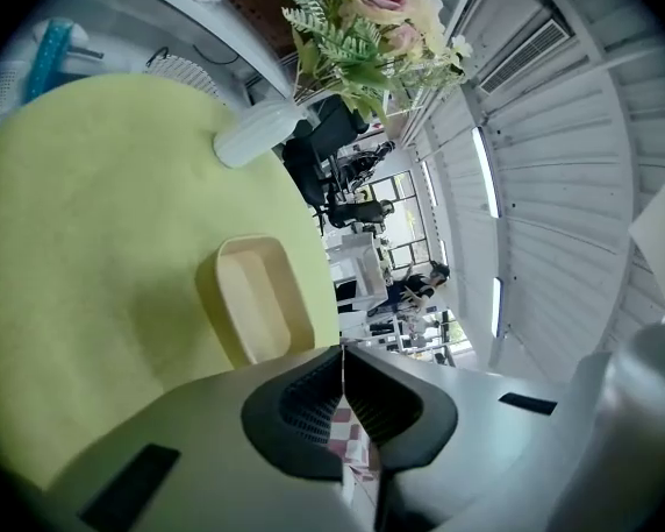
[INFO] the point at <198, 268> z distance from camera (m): 0.16
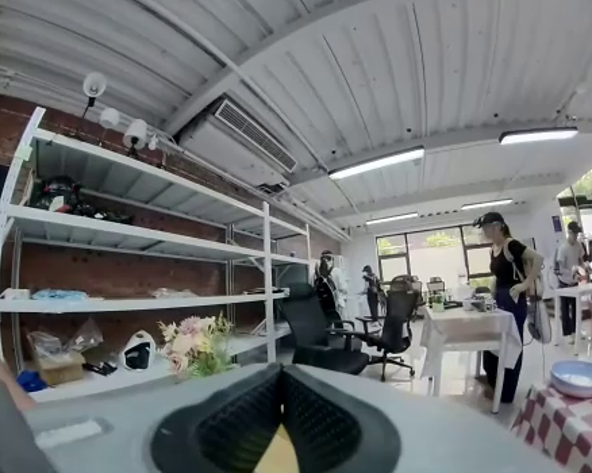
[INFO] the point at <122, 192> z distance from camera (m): 1.38
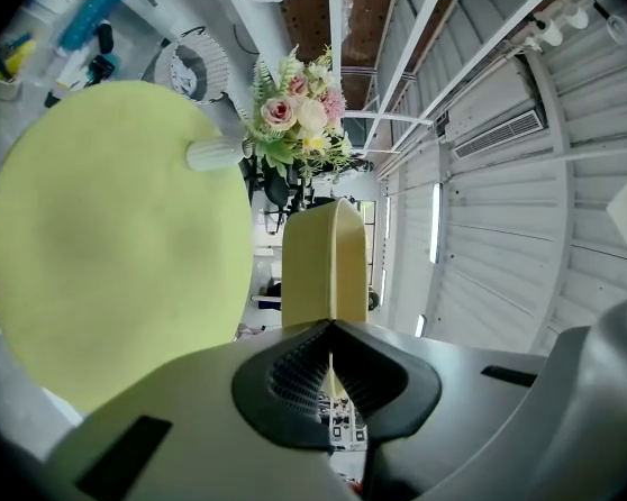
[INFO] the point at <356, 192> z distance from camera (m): 4.85
